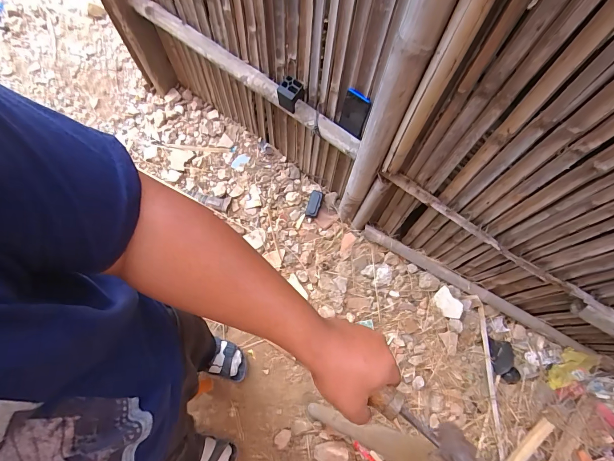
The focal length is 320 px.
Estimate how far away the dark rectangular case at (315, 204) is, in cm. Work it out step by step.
Opposite edges: (318, 190), (309, 218)
Physical size ≈ 11.2 cm
Size in pixels = sqrt((318 - 309)^2 + (218 - 190)^2) = 29 px
Depth = focal length * physical size / size in pixels = 320 * 11.2 / 29 = 123.6 cm
